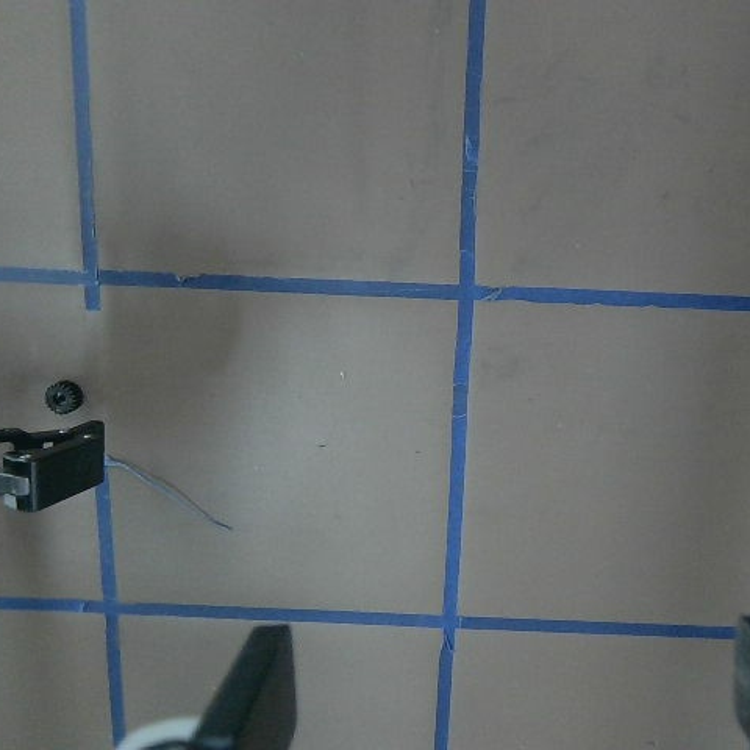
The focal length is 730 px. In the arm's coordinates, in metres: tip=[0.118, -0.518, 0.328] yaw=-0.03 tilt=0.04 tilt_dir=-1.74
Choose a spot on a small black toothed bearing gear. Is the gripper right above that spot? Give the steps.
Small black toothed bearing gear: at (63, 397)
Going straight down, the gripper lands at: (477, 388)
Gap right in the image ~ -0.279 m
Gap up in the image ~ 0.001 m
Image right, in the arm's axes = (cos(yaw), sin(yaw)) = (cos(-0.03), sin(-0.03)) = (1.000, -0.030)
Image up, in the arm's axes = (-sin(yaw), cos(yaw)) = (0.030, 1.000)
Move = gap right * image right + gap up * image up = -0.279 * (1.000, -0.030) + 0.001 * (0.030, 1.000) = (-0.279, 0.009) m
Goal = tip + move = (0.118, -0.518) + (-0.279, 0.009) = (-0.161, -0.509) m
Distance to move = sqrt((-0.279)**2 + 0.009**2) = 0.279 m
Lined up (within 0.02 m)? 0.279 >= 0.02, so no
